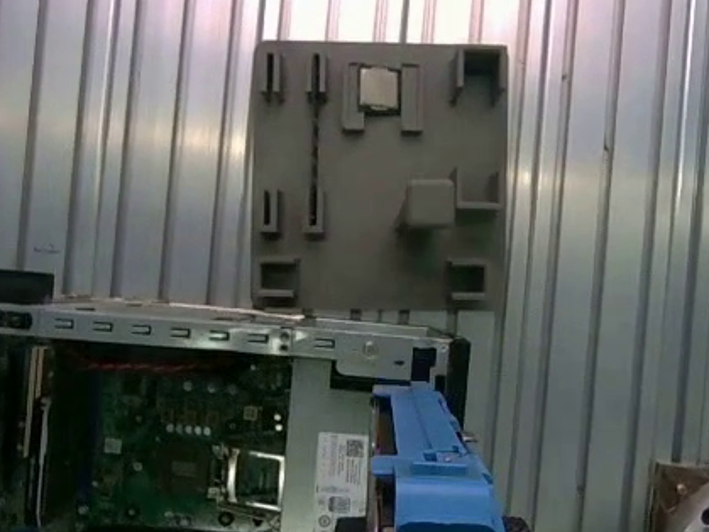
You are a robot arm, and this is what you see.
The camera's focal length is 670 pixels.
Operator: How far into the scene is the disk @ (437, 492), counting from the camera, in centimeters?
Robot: 13.0 centimeters.
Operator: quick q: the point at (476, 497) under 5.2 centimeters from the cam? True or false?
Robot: False.
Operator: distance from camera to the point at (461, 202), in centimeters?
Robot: 51.0 centimeters.
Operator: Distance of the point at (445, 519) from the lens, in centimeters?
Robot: 12.1 centimeters.
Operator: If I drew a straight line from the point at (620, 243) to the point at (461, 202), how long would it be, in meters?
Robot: 0.150 meters.
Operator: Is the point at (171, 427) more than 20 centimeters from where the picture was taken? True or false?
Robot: True.
